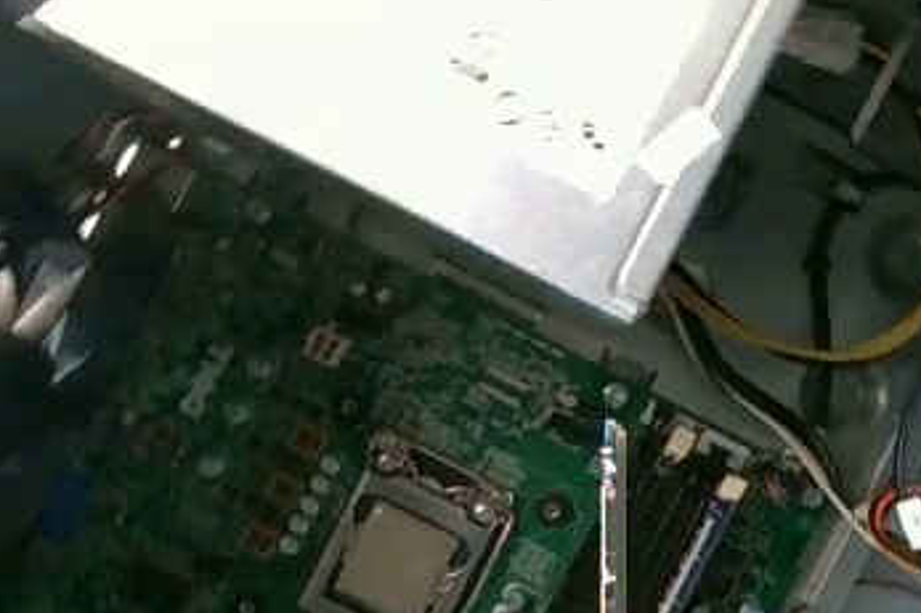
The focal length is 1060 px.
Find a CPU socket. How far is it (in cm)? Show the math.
Location: (420, 534)
Edge pixels: (341, 522), (469, 592)
Apparent size = √((469 − 341)² + (592 − 522)²) = 146 px
Actual size ≈ 4.7 cm
Depth = focal length × actual size / apparent size = 1060 × 4.7 / 146 = 34.1 cm
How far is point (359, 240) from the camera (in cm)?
35.0
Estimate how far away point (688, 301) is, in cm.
32.8
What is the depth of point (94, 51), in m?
0.204
